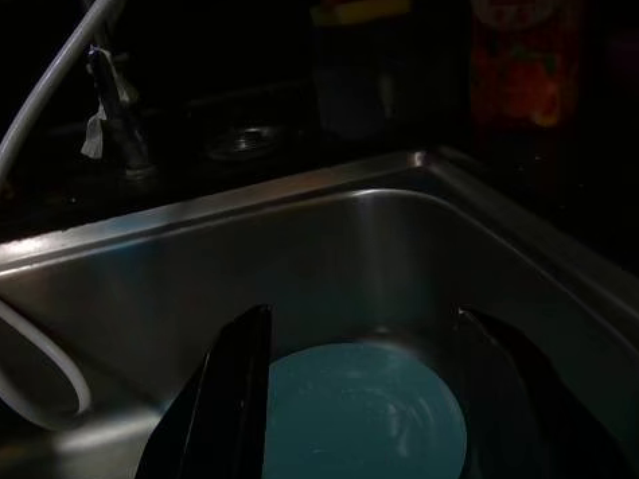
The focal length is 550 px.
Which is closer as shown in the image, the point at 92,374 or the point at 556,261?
the point at 556,261

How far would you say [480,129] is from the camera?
1.605 ft

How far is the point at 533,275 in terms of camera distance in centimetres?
33.7

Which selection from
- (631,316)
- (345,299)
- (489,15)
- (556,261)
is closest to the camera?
(631,316)

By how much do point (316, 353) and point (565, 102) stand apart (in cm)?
31.3

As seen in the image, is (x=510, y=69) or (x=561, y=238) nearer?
(x=561, y=238)

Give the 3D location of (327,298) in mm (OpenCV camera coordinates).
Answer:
(8, 55, 523)

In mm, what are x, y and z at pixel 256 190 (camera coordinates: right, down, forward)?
(-56, -44, 487)

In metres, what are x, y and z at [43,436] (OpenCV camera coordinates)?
(-0.249, 0.178, 0.493)

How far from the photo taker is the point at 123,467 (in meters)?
0.47

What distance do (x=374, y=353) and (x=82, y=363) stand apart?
0.27m

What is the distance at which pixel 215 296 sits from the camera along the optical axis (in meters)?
0.49

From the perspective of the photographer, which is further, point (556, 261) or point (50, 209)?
point (50, 209)

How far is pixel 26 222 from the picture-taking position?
1.538ft

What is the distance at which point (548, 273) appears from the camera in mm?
322

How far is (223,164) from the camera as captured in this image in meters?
0.51

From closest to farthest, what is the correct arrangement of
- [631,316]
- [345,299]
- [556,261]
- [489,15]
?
[631,316], [556,261], [489,15], [345,299]

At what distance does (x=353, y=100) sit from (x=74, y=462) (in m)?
0.41

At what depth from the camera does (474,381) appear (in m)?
0.10

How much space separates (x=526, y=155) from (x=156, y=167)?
1.060ft

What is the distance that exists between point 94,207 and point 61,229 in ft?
0.11

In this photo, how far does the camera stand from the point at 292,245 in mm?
495

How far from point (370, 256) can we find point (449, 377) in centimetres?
12.9
